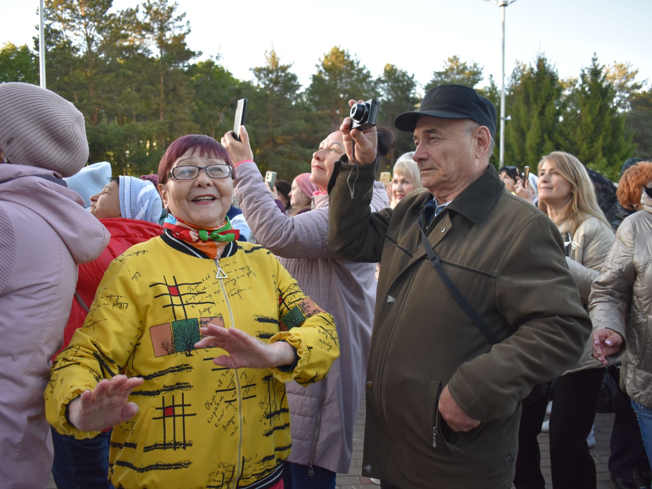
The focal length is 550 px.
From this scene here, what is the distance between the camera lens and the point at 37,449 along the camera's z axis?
1804 mm

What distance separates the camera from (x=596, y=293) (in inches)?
118

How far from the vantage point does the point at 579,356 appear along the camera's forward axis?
199 cm

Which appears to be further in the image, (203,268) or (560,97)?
(560,97)

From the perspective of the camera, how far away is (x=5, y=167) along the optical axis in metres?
1.80

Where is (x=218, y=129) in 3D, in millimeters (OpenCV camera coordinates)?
(-6888, -7369, 35462)

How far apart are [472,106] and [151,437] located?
68.1 inches

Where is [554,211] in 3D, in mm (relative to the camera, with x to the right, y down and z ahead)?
(1665, -238, 3996)

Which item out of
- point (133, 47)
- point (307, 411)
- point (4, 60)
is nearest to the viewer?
point (307, 411)

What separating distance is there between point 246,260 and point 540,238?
111cm

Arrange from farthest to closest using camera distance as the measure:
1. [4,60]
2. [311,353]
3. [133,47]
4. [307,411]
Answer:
[133,47]
[4,60]
[307,411]
[311,353]

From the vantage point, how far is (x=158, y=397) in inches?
72.9

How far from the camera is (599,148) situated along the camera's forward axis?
34418 millimetres

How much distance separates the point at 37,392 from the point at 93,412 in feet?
1.07

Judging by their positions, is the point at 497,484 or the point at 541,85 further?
the point at 541,85

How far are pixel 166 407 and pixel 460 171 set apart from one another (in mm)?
1439

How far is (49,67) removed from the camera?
25.4 meters

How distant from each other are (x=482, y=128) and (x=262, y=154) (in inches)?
1395

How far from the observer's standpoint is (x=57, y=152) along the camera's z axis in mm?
1968

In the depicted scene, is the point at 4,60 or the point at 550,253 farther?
the point at 4,60

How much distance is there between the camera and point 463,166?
7.44 feet

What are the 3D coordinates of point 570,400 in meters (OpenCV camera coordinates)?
(1.46, 0.93, 3.27)

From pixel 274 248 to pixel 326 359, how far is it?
94cm
